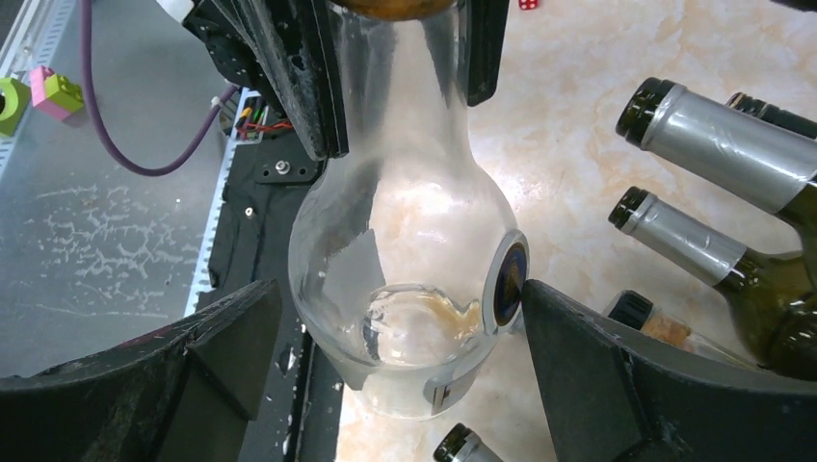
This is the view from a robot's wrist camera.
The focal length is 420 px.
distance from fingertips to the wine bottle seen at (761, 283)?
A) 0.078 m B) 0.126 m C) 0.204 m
C)
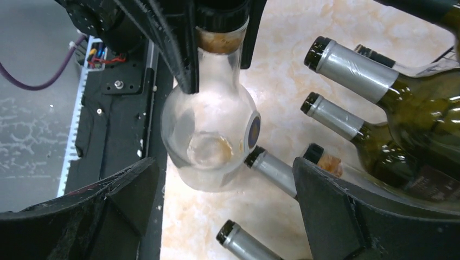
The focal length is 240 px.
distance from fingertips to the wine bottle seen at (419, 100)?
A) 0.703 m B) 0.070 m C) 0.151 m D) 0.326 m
C)
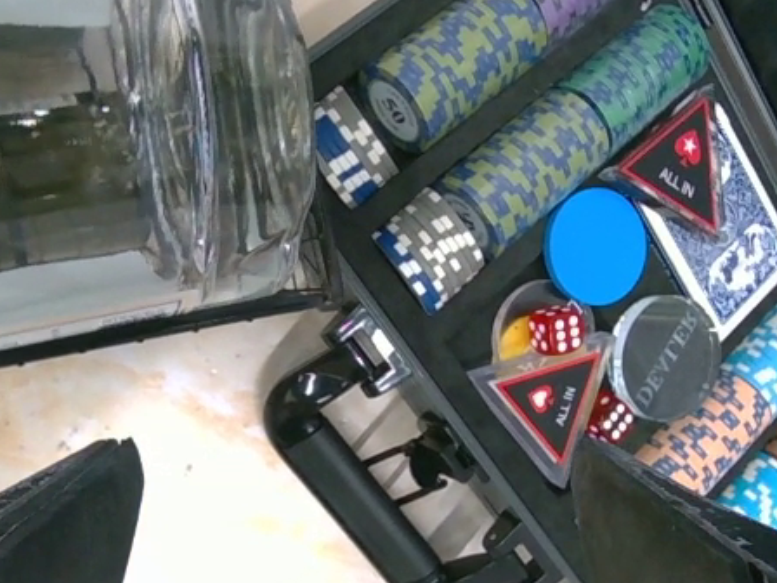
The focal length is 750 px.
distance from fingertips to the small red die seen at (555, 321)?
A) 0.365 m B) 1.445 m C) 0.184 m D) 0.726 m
C)
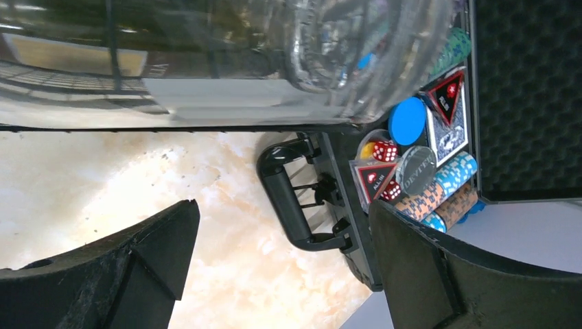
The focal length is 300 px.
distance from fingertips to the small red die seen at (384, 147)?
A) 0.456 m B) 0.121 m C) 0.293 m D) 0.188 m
D)
